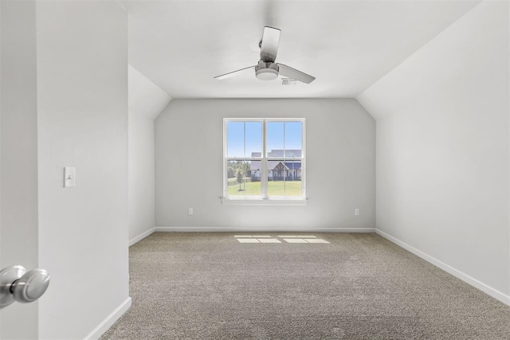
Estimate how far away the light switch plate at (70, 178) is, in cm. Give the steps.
Opposite edges: (69, 166), (69, 187)
Real size ≈ 12.3 cm
Apparent size = 187 - 166 = 21 px
Focal length ≈ 280 px
Depth = focal length · real size / apparent size = 280 · 12.3 / 21 = 164.0 cm
